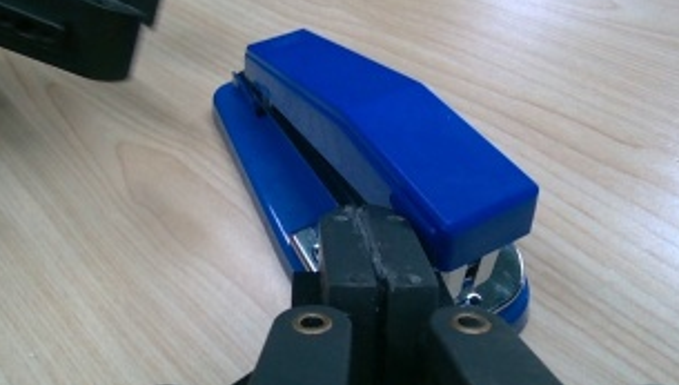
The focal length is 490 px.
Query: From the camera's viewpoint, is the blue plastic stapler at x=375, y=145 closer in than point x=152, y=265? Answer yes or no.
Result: yes
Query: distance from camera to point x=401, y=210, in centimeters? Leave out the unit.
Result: 8.5
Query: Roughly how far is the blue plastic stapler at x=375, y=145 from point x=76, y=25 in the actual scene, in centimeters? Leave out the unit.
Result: 10.8
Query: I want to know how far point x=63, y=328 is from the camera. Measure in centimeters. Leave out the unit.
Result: 13.5
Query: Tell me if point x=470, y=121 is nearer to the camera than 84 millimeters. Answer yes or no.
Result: no
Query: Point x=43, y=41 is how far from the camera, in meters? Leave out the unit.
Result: 0.142
